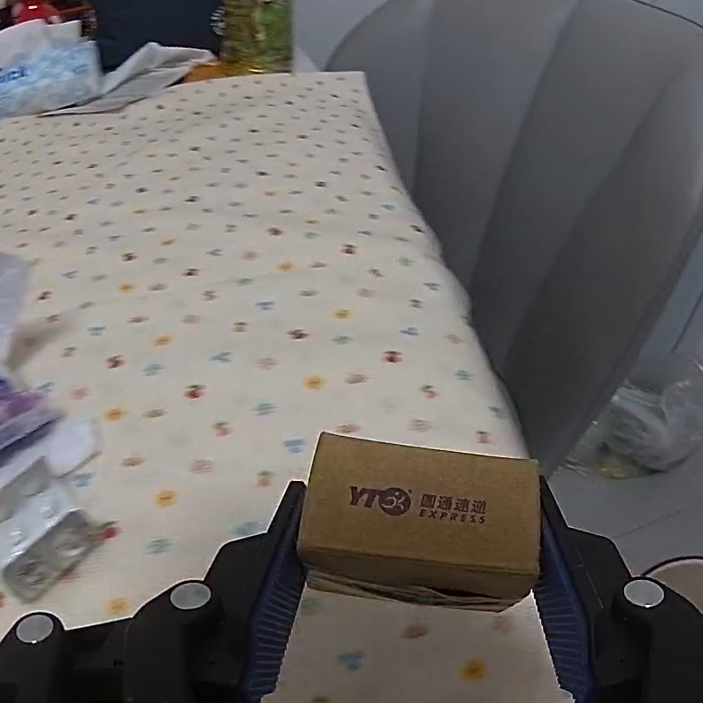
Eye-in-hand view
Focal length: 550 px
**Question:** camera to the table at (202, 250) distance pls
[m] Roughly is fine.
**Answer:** The camera is 0.29 m from the table at (202, 250).

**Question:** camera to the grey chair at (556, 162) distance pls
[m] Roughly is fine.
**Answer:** The camera is 0.53 m from the grey chair at (556, 162).

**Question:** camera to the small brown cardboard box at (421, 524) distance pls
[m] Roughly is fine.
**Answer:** The camera is 0.10 m from the small brown cardboard box at (421, 524).

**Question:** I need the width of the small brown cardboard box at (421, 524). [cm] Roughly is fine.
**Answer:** It's about 4 cm across.

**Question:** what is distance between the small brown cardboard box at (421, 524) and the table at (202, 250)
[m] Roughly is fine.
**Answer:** approx 0.25 m

